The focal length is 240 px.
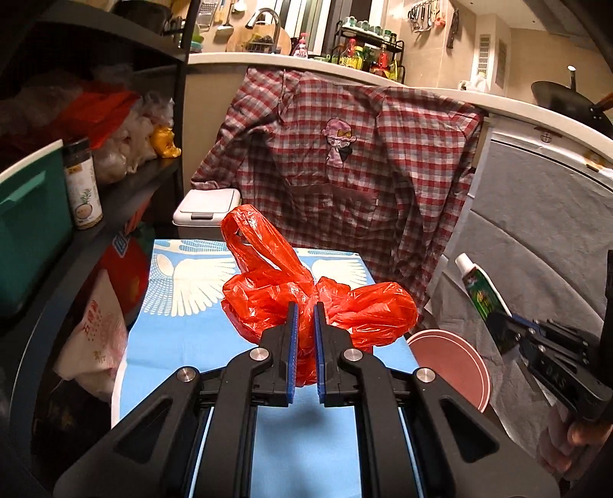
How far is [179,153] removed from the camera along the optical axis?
25.59 inches

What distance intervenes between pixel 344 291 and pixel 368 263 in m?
0.725

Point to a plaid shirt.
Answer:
(345, 161)

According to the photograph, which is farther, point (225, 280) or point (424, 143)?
point (424, 143)

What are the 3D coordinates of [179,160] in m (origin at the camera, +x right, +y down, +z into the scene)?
(-0.436, -0.305, 0.680)

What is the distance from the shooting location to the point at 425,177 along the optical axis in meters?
0.552

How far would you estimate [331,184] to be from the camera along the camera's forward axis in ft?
2.434

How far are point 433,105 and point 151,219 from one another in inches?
37.94

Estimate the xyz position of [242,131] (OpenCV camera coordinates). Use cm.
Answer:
(-20.2, -36.9, 65.3)

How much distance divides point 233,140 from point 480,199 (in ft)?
2.398

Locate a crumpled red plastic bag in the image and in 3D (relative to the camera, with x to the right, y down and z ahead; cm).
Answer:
(345, 307), at (2.2, 3.3, 13.1)

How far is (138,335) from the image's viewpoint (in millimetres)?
289

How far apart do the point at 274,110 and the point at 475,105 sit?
60.6cm

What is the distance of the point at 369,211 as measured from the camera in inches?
28.32

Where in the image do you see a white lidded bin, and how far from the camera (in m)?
[207, 211], 0.636 m

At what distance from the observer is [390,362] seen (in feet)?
1.125

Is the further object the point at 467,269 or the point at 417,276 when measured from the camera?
the point at 417,276

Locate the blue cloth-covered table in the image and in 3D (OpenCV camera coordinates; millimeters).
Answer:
(184, 337), at (-196, 141, 323)

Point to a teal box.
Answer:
(31, 230)

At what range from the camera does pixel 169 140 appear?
2.039ft

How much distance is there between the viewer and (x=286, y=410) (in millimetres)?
264

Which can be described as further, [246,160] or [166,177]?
[246,160]
